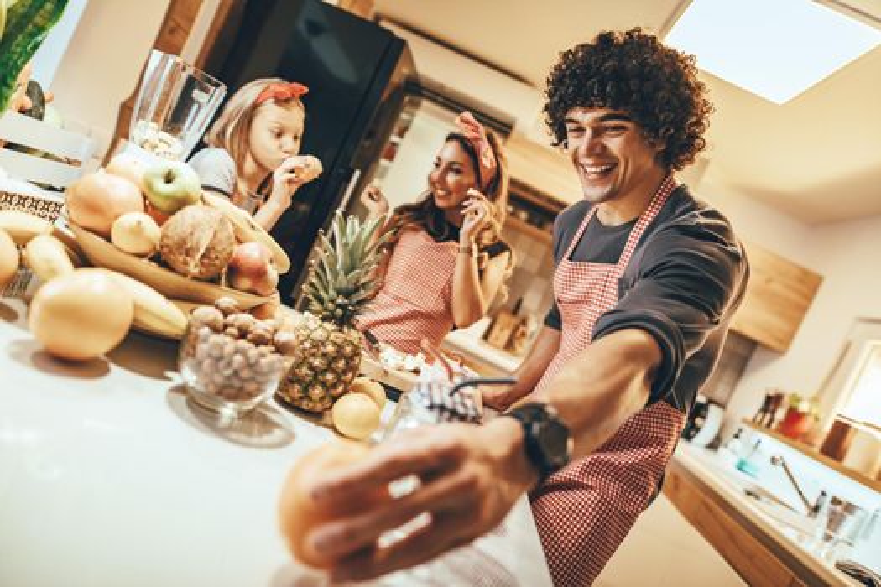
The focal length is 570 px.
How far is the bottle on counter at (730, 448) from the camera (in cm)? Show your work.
Endpoints: (744, 429), (719, 457)
Physical span ~ 28.6 cm
Span in pixels = sqrt((744 - 719)**2 + (457 - 429)**2) = 38 px
Depth = focal length * physical span / span in pixels = 570 * 28.6 / 38 = 429.0 cm
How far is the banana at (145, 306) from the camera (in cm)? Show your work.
Endpoints: (98, 269), (187, 325)
Physical span ~ 14.1 cm
Span in pixels = sqrt((187 - 98)**2 + (325 - 269)**2) = 105 px
Depth = focal length * physical span / span in pixels = 570 * 14.1 / 105 = 76.5 cm
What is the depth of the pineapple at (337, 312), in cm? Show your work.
Endpoints: (355, 215), (309, 413)
Physical span ~ 32.9 cm
Span in pixels = sqrt((355 - 309)**2 + (413 - 215)**2) = 203 px
Depth = focal length * physical span / span in pixels = 570 * 32.9 / 203 = 92.4 cm
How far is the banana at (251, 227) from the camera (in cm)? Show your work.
Endpoints: (205, 190), (288, 271)
Physical span ~ 20.5 cm
Span in pixels = sqrt((288 - 205)**2 + (271 - 190)**2) = 116 px
Depth = focal length * physical span / span in pixels = 570 * 20.5 / 116 = 100.7 cm
